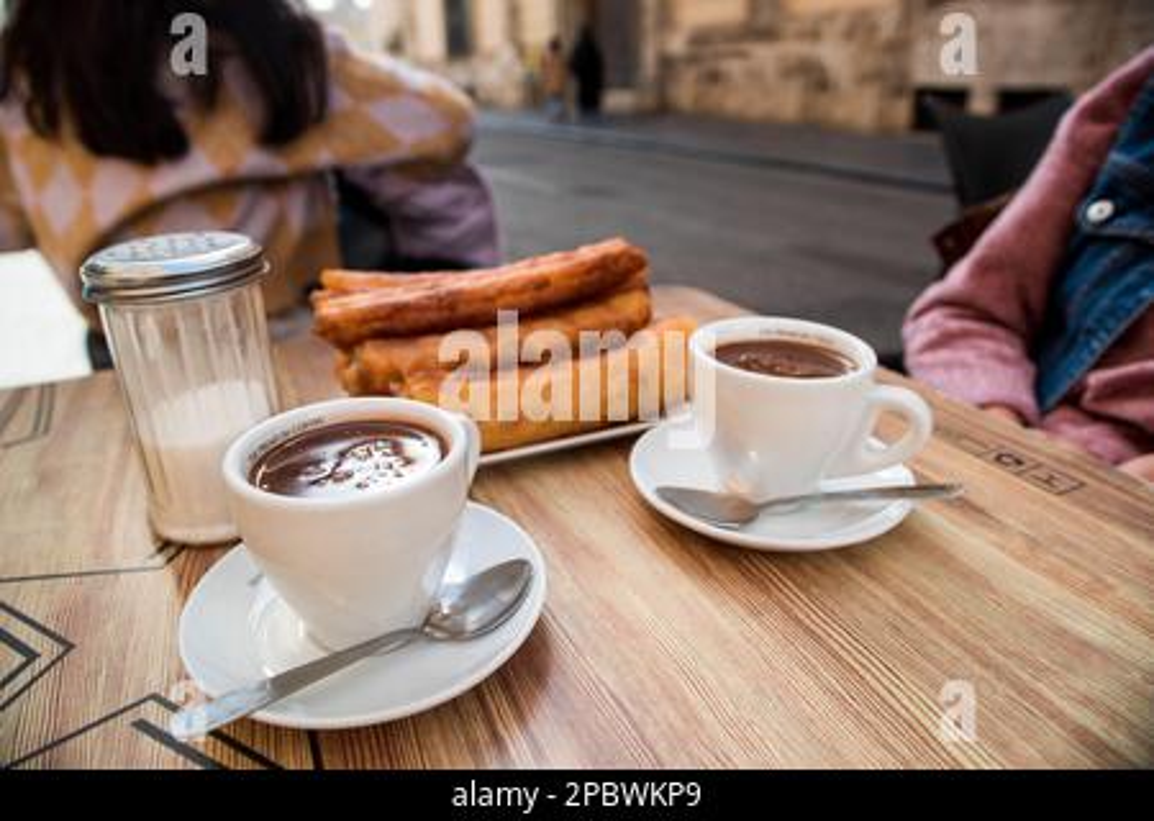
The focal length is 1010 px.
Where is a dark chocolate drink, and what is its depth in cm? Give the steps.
Location: (347, 460)
Endpoints: (250, 475), (442, 445)
Span in pixels = sqrt((442 - 250)^2 + (475 - 445)^2) = 194 px
True span: about 7.7 cm
Distance = focal length * true span / span in pixels = 1010 * 7.7 / 194 = 40.1 cm
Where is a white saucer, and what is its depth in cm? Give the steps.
Location: (370, 686)
Endpoints: (183, 660), (539, 614)
Span in pixels = sqrt((539 - 183)^2 + (660 - 614)^2) = 359 px
True span: about 13.9 cm
Distance = focal length * true span / span in pixels = 1010 * 13.9 / 359 = 39.1 cm
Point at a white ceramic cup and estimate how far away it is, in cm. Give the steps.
Location: (357, 529)
Endpoints: (267, 578), (478, 452)
Span in pixels = sqrt((478 - 267)^2 + (578 - 452)^2) = 246 px
True span: about 9.0 cm
Distance = focal length * true span / span in pixels = 1010 * 9.0 / 246 = 37.0 cm
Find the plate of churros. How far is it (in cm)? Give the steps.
Location: (516, 345)
Endpoints: (316, 329), (685, 360)
Span in pixels = sqrt((685 - 316)^2 + (360 - 329)^2) = 370 px
True span: about 20.5 cm
Distance = focal length * true span / span in pixels = 1010 * 20.5 / 370 = 56.0 cm
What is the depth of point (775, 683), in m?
0.385
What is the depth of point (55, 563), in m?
0.468
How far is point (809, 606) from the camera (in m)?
0.427
